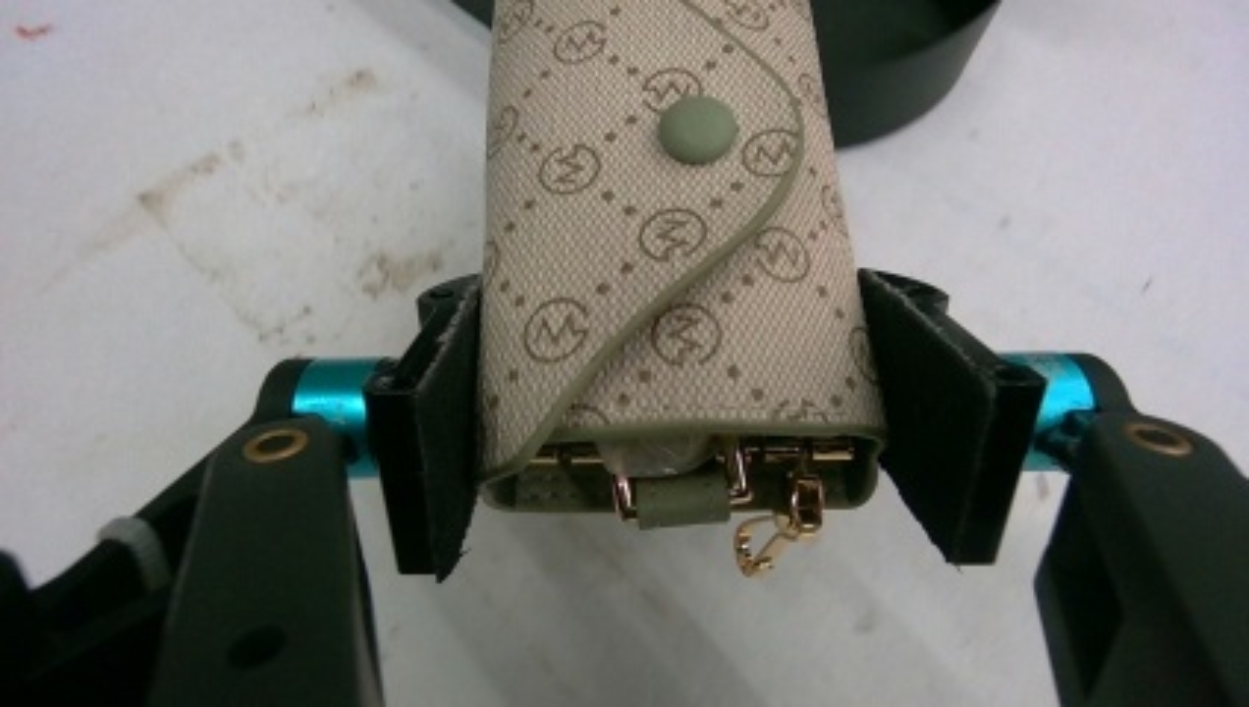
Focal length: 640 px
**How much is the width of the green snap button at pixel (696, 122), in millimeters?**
11 millimeters.

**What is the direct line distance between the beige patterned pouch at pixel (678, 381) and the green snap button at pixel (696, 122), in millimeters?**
38 millimeters.

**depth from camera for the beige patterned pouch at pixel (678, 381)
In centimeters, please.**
8.4 centimeters.

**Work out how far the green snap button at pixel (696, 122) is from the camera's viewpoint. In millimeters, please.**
92 millimeters.

